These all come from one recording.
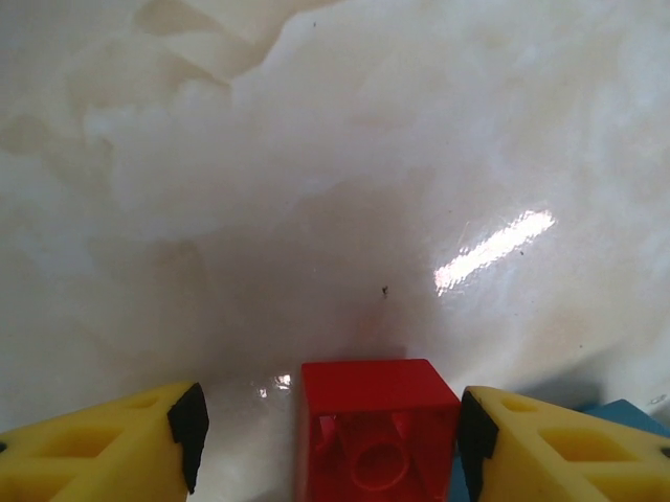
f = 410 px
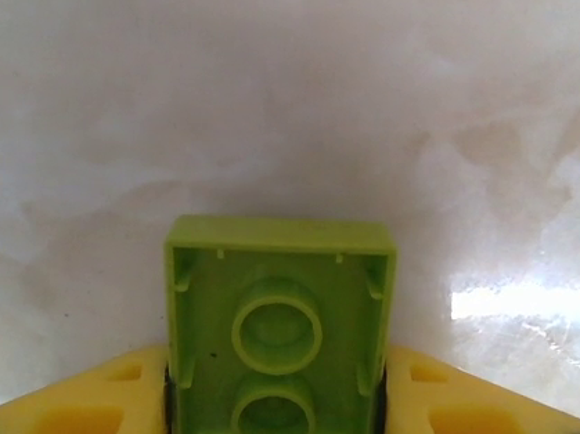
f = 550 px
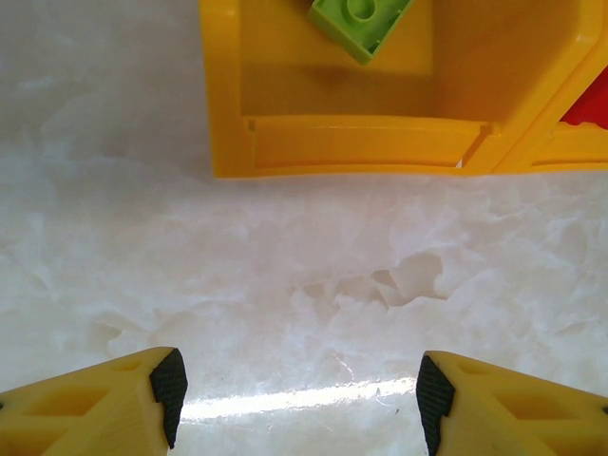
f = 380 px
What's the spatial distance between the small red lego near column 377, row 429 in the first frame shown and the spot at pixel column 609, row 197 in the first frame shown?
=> roughly 8.3 cm
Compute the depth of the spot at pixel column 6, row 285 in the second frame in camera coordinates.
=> roughly 9.2 cm
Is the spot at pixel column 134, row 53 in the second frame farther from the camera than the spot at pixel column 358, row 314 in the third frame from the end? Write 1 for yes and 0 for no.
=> 0
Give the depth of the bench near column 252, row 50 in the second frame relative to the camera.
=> roughly 7.9 cm
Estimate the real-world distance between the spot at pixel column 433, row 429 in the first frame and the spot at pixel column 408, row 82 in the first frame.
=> roughly 7.6 cm
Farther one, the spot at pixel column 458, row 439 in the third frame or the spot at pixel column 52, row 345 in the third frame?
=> the spot at pixel column 52, row 345 in the third frame
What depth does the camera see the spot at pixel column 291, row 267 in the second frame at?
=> roughly 7.8 cm
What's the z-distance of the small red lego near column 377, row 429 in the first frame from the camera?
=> roughly 8.7 cm
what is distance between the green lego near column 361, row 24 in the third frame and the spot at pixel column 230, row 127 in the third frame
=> roughly 7.5 cm
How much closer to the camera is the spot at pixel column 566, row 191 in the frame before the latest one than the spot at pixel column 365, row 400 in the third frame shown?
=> 10.8 cm
